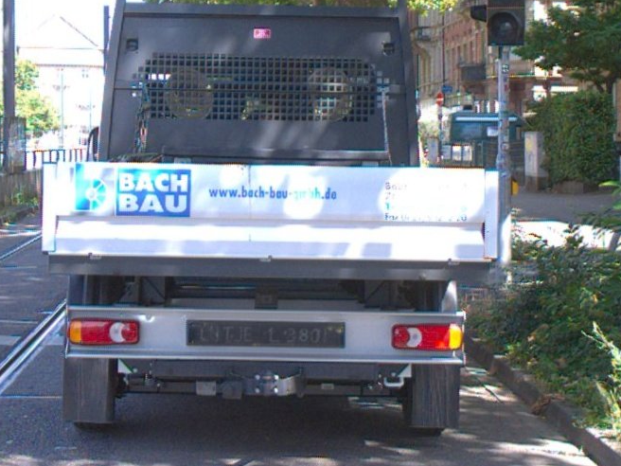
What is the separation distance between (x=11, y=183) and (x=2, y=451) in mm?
26439

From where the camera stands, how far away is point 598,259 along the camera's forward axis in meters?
10.9

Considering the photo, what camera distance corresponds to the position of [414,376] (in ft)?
23.8

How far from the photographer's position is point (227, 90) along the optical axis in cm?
918

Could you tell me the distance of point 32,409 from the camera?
866 centimetres

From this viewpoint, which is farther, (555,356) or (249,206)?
(555,356)

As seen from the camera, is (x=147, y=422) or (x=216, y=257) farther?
(x=147, y=422)

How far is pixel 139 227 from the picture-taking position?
678 centimetres

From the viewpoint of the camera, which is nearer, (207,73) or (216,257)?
(216,257)

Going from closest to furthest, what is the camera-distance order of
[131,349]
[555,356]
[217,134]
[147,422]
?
[131,349]
[147,422]
[217,134]
[555,356]

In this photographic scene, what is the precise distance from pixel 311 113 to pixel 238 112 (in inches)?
17.6

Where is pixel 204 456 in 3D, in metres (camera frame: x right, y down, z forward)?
(-0.49, 0.99, 7.16)

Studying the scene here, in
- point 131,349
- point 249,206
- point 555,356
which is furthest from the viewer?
point 555,356

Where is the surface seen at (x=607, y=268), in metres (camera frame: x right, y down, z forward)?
(2.04, 0.23, 10.64)

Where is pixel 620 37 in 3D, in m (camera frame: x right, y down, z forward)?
(7.88, -4.75, 39.01)

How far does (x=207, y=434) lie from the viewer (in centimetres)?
789

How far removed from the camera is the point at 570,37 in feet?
132

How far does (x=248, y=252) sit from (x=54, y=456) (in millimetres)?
1500

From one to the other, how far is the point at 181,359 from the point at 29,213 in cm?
2483

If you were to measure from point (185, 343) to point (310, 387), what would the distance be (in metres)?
1.02

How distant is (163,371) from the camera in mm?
7168

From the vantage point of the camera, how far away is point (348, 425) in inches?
327

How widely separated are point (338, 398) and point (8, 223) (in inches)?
832
